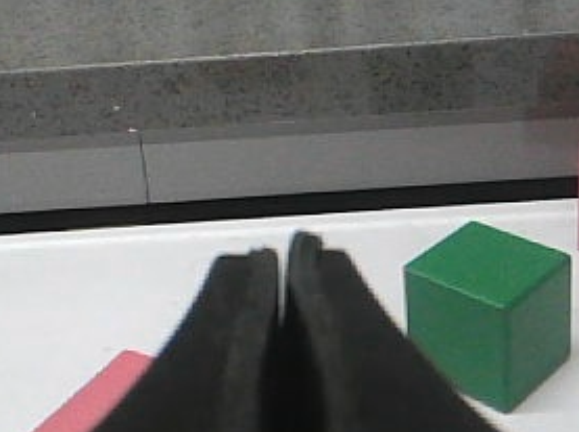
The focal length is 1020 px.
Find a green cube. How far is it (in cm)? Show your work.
Pixel: (490, 293)
Edges: (437, 242), (556, 369)
Size in pixels = √((556 - 437)² + (369 - 242)²) = 174 px
True size ≈ 6.9 cm
Distance = focal length · true size / size in pixels = 1020 · 6.9 / 174 = 40.4 cm
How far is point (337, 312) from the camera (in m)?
0.101
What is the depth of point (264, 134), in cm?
55.3
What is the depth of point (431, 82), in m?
0.535
